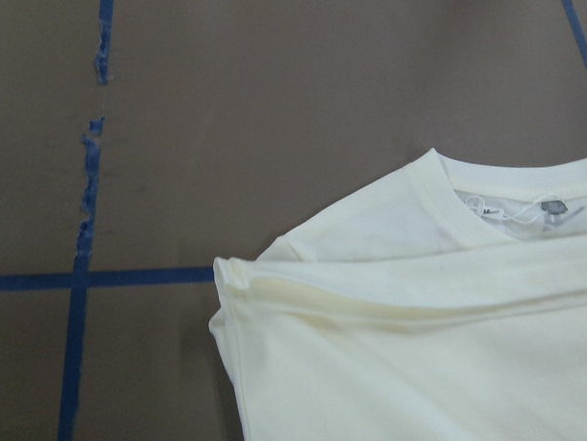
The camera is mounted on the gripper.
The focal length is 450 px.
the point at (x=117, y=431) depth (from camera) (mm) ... 247
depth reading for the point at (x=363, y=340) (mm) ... 274
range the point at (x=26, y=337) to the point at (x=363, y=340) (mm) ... 197
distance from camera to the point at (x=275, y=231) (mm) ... 296
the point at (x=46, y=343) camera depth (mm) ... 259
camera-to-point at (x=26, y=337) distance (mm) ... 259
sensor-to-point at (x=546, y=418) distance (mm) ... 271
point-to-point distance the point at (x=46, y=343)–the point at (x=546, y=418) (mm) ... 300
